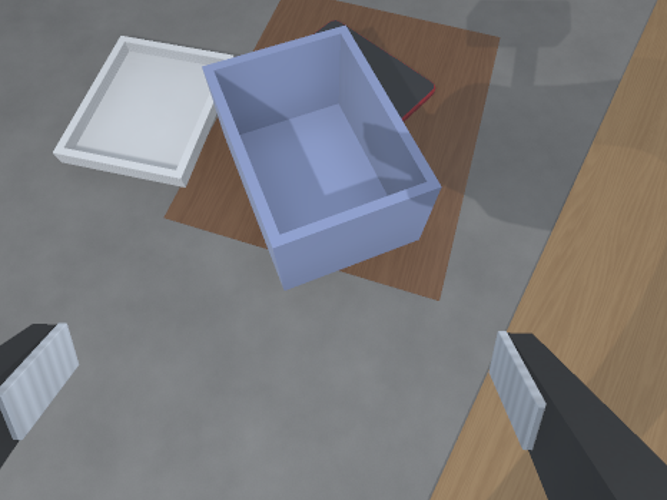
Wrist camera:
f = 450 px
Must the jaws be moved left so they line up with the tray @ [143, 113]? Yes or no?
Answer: Yes
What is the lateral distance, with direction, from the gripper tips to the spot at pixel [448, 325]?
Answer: Approximately 0.11 metres to the right.
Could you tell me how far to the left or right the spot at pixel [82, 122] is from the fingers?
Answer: 0.24 metres to the left, approximately.
